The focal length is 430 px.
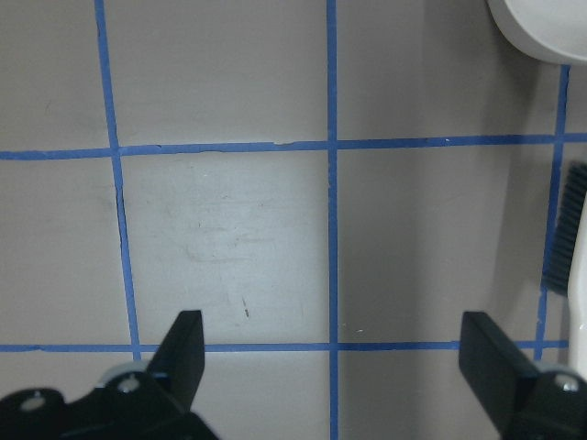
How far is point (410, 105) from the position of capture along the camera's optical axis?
1.493 ft

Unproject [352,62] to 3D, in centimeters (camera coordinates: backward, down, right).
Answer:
(-44.8, -16.3, 5.4)

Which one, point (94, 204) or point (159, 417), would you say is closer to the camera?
point (159, 417)

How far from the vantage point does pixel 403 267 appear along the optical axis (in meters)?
0.490

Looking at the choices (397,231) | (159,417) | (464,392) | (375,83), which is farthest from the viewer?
(464,392)

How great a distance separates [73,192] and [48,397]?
44.7cm

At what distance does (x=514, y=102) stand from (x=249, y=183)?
0.296 metres

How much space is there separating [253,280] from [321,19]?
0.293m

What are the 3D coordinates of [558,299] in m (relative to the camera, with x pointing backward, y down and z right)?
(-0.491, 0.093, 0.295)

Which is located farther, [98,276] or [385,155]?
[98,276]

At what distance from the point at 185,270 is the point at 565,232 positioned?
428 mm

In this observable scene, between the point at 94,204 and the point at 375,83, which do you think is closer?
the point at 375,83

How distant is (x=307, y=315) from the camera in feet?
1.658

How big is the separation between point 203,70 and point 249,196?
0.143 m

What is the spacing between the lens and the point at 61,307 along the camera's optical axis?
0.513 m

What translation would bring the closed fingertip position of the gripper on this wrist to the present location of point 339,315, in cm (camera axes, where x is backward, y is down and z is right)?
(-34.5, 7.6, 3.4)

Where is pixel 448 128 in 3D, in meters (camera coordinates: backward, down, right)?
(-0.458, -0.096, 0.157)

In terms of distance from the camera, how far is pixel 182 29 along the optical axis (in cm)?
44.7

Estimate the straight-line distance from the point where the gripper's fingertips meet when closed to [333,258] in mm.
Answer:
333

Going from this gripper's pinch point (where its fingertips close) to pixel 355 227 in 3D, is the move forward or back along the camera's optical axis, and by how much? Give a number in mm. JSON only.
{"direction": "forward", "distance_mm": 324}

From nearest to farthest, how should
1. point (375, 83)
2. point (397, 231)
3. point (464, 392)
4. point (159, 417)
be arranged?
1. point (159, 417)
2. point (375, 83)
3. point (397, 231)
4. point (464, 392)

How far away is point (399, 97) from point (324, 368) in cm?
32.4

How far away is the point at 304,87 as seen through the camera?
17.90 inches

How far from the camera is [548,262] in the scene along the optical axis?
48.3 centimetres

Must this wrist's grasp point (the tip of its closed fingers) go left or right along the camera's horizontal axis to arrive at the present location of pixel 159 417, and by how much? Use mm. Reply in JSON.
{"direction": "left", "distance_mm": 38}

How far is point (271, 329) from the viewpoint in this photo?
51.0 centimetres

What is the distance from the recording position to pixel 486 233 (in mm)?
479
